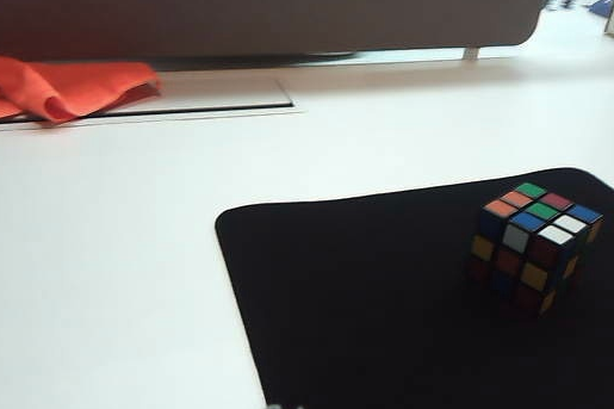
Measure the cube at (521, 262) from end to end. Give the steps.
Actual span ≈ 8.2 cm
Edges: (505, 300), (552, 192)
Apparent span = √((552 - 505)² + (300 - 192)²) = 118 px
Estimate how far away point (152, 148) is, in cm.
52.6
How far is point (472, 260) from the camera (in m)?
0.376
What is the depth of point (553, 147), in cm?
59.0
